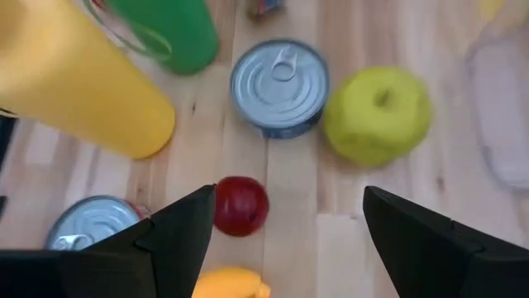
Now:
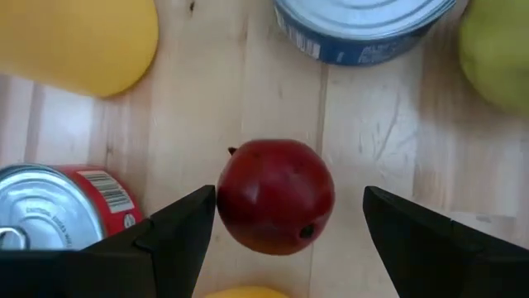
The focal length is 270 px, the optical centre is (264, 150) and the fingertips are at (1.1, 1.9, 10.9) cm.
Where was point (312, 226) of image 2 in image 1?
[255, 214]
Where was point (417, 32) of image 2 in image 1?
[308, 122]
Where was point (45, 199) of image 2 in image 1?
[107, 216]
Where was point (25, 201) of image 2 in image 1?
[94, 218]
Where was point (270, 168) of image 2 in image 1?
[235, 189]
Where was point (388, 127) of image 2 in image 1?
[301, 170]
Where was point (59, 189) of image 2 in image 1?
[116, 209]
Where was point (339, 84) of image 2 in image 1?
[275, 149]
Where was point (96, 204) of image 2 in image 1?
[138, 217]
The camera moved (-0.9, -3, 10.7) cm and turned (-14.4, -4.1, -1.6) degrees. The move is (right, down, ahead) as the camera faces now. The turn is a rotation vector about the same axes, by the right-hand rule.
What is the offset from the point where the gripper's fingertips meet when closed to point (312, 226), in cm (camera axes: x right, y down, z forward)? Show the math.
In image 1: (255, 214)
Lens distortion: small
Without the rotation = (255, 214) rotated by (14.4, 4.1, 1.6) degrees = (274, 145)
Parallax in y = 145 - 226 = -81 px
Pixels from centre = 145 - 150 = -5 px
Depth = (focal length * move down - pixels from centre * move ahead) / parallax = (270 * (-3) - (-5) * 10.7) / (-81) = (-810 - (-53.5)) / (-81) = -756.5 / (-81) = 9.3 cm
Right of the camera = (x - centre x) * depth / focal length = (312 - 264) * 9.3 / 270 = 1.7 cm
Down from the camera = (y - centre y) * depth / focal length = (226 - 150) * 9.3 / 270 = 2.6 cm
Offset = (right, down, depth) - fingertips = (1.7, 2.6, 9.3) - (1.1, 1.9, 10.9) = (0.6, 0.7, -1.6) cm
Between the fingers? yes
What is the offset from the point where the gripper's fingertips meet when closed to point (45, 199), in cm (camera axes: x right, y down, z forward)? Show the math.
In image 1: (107, 216)
Lens distortion: small
Without the rotation = (107, 216) rotated by (14.4, 4.1, 1.6) degrees = (135, 142)
Parallax in x = 135 - 45 = 90 px
Pixels from centre = 135 - 264 = -129 px
Depth = (focal length * move right - pixels from centre * move ahead) / parallax = (270 * (-0.9) - (-129) * 10.7) / 90 = (-243 - (-1380.3)) / 90 = 1137.3 / 90 = 12.6 cm
Right of the camera = (x - centre x) * depth / focal length = (45 - 264) * 12.6 / 270 = -10.2 cm
Down from the camera = (y - centre y) * depth / focal length = (199 - 150) * 12.6 / 270 = 2.3 cm
Offset = (right, down, depth) - fingertips = (-10.2, 2.3, 12.6) - (1.1, 1.9, 10.9) = (-11.3, 0.4, 1.7) cm
Between the fingers? no
